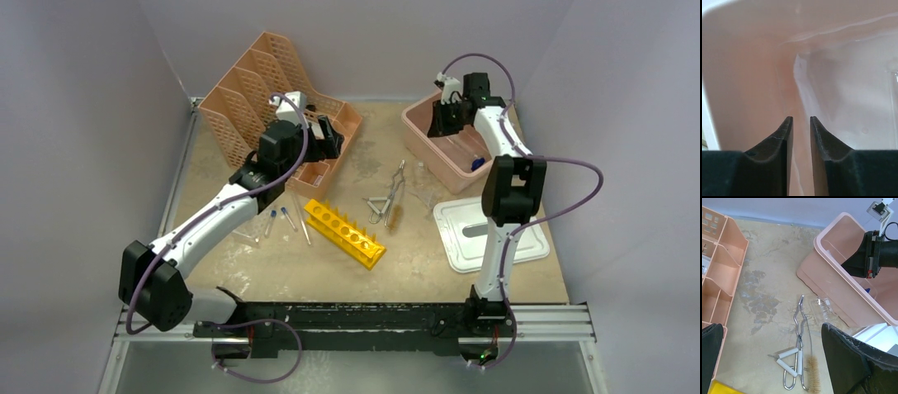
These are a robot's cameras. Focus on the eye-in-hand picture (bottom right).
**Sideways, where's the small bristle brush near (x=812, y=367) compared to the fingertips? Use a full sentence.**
Relative to the jaws, the side-to-side position of the small bristle brush near (x=812, y=367) is 8.4 centimeters right.

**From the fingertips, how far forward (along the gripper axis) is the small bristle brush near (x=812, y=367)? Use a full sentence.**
Moving straight along its axis, the tool tip reaches the level of the small bristle brush near (x=812, y=367) after 7.8 centimeters.

